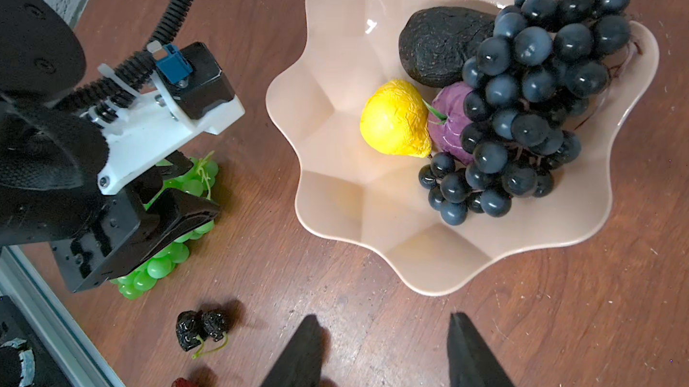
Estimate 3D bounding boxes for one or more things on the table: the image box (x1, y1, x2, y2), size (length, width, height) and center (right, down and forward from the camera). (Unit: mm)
- black berry: [202, 311, 230, 341]; [24, 21, 22]; [-112, 109, 341] mm
- black berry: [176, 311, 207, 351]; [29, 21, 26]; [-137, 115, 351] mm

